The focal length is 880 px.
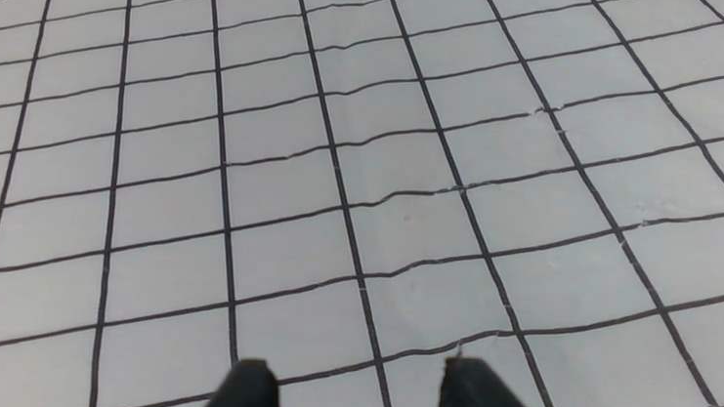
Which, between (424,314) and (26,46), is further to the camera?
(26,46)

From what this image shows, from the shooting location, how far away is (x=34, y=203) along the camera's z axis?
14.61 inches

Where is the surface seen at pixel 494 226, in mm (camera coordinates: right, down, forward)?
(50, 9, 336)

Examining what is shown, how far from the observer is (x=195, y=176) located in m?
0.375

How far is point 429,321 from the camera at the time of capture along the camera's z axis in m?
0.304

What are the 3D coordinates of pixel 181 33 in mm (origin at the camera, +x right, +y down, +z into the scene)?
(-96, -90, 464)

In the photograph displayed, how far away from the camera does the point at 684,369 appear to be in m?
0.281

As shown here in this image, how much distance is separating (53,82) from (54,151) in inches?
2.34

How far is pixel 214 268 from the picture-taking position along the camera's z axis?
333 mm

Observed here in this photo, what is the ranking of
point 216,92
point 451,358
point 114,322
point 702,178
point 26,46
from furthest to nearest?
point 26,46
point 216,92
point 702,178
point 114,322
point 451,358

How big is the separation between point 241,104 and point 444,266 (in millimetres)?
141

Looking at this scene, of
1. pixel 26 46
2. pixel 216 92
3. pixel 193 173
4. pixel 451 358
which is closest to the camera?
pixel 451 358

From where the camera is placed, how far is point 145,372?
300mm

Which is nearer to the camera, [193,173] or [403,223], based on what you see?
[403,223]

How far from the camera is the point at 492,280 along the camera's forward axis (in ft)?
1.037

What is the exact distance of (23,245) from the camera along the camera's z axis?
0.352 meters

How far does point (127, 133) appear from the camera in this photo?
404 millimetres

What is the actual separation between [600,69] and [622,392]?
17.7 cm

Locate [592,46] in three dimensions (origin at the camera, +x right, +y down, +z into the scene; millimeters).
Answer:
(108, -74, 418)

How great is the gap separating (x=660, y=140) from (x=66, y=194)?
24.9 centimetres

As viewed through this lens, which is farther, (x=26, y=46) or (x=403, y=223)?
(x=26, y=46)

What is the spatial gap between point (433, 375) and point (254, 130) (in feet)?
0.517

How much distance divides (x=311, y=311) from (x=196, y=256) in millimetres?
56
